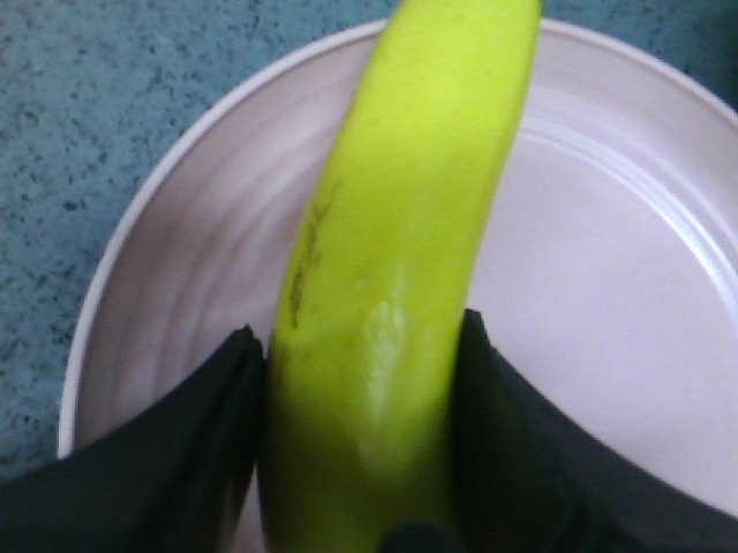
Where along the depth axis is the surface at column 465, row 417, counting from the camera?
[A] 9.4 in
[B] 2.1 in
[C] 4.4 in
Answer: [C]
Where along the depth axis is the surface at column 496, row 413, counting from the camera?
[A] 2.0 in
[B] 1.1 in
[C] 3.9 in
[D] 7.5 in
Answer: [C]
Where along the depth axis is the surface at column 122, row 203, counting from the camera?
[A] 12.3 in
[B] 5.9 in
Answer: [B]
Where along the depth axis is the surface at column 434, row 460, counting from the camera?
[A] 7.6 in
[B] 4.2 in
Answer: [B]
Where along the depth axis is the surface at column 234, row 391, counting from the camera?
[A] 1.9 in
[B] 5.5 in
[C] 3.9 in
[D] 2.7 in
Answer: [C]
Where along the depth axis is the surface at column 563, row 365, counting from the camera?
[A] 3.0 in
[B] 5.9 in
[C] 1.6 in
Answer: [B]
